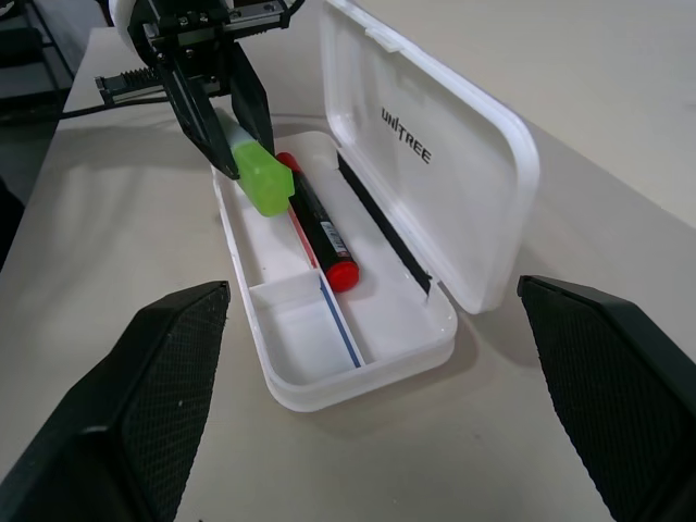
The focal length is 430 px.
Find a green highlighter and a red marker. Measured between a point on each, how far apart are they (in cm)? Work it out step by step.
Green highlighter: pixel (266, 184), depth ≈ 21.2 cm
Red marker: pixel (342, 271), depth ≈ 20.5 cm
Gap in the image plane ≈ 5.7 cm
Depth gap = 21.2 - 20.5 = 0.7 cm
Distance = sqrt(gap in the image plane^2 + depth gap^2) = sqrt(5.7^2 + 0.7^2) = 5.7 cm
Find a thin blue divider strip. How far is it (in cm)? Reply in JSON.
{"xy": [334, 312], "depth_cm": 20.1}
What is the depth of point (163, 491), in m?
0.064
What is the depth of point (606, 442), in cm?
6.9
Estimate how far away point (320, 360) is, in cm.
19.3
